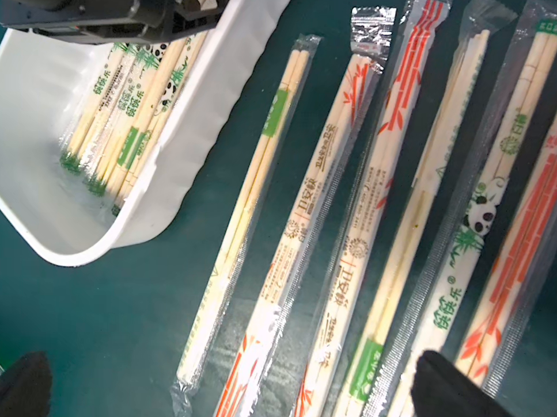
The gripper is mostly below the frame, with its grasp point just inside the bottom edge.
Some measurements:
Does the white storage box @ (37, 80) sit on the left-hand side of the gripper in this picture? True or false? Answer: True.
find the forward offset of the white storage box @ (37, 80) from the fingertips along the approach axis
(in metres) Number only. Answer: 0.233
